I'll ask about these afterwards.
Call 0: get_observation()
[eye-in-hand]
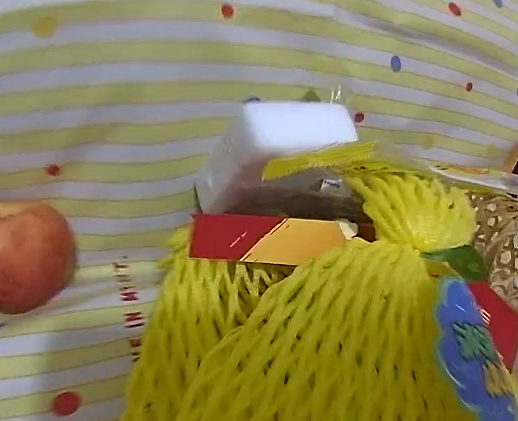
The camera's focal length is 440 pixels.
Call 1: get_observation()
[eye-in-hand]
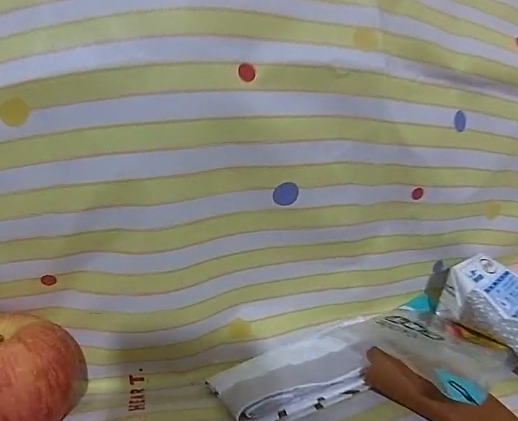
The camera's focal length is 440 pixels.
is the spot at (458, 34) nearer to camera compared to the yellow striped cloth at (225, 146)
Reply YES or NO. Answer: NO
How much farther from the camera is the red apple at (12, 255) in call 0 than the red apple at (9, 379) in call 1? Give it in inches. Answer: 1.7
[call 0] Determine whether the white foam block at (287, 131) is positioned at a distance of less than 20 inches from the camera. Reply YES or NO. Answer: YES
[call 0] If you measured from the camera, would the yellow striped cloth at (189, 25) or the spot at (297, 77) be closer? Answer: yellow striped cloth at (189, 25)
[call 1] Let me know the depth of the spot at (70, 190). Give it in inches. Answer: 7.9
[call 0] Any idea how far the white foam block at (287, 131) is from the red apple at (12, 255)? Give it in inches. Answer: 6.5
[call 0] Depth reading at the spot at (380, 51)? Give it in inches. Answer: 13.0
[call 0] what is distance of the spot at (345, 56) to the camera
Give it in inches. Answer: 12.5
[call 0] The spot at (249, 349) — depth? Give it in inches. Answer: 5.4
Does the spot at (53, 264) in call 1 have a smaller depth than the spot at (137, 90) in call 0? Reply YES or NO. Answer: YES
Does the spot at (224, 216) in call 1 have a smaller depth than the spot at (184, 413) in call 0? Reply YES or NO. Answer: NO
